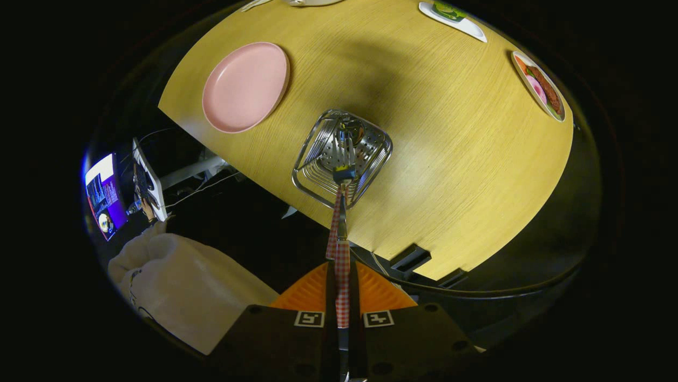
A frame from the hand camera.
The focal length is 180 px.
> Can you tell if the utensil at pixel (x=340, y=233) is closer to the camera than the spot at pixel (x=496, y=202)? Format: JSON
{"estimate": true}
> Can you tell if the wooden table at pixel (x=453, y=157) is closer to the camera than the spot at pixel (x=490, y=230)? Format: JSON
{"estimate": true}
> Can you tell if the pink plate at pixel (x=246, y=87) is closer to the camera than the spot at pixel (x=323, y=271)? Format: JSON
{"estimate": false}
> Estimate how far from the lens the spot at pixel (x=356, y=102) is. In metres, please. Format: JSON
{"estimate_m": 0.225}
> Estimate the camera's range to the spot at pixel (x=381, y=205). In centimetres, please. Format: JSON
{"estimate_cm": 28.9}
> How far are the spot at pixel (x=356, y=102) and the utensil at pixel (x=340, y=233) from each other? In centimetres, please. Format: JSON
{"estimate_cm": 20.5}
